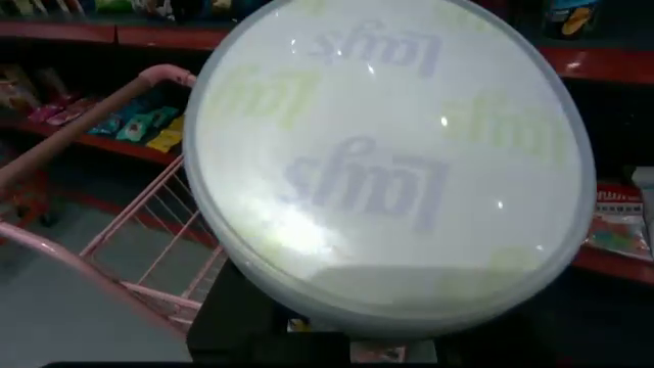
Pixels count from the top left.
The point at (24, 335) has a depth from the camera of 1.31 m.
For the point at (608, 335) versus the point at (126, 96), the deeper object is the point at (608, 335).
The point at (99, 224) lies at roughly 1.66 m from the camera.
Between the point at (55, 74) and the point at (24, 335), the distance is 1.12 m.
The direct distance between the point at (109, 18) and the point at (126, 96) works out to 0.44 m.
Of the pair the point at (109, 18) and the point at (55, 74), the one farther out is the point at (55, 74).
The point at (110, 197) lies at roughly 1.67 m from the camera.
